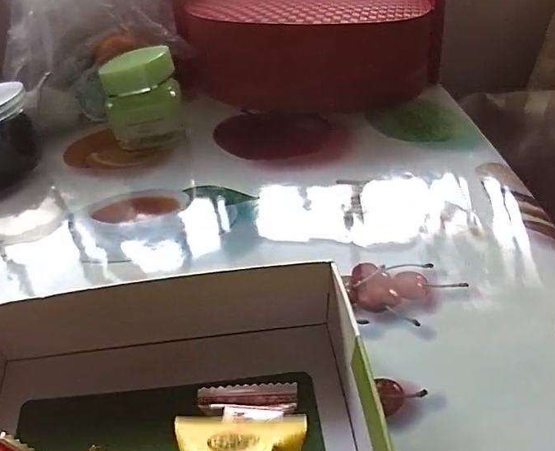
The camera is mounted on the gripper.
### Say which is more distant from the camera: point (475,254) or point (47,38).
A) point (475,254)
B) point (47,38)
B)

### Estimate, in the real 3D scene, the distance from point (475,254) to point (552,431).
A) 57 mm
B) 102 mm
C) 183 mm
B)

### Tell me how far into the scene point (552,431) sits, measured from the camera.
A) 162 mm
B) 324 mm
A)

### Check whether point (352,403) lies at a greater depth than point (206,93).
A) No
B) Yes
A)

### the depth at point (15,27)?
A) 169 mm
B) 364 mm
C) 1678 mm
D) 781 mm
B)

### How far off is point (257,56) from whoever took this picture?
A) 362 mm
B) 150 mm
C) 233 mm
A)

